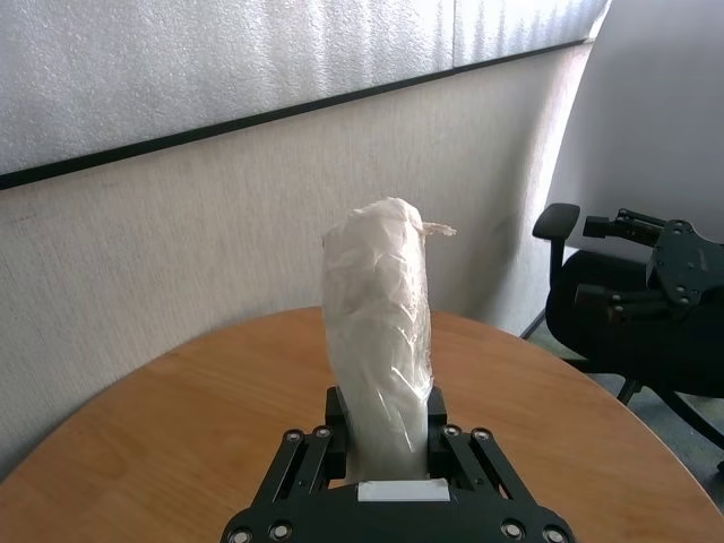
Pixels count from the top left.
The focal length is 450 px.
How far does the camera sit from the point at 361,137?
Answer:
Depth: 0.682 metres.
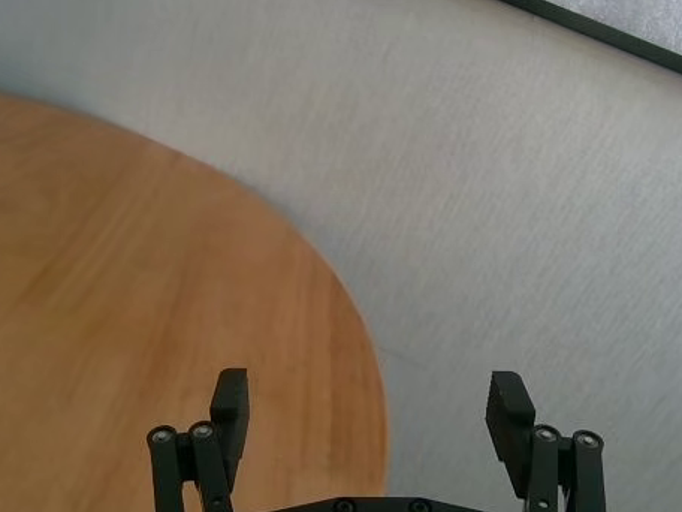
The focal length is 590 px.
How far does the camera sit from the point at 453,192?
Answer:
Depth: 0.537 metres.
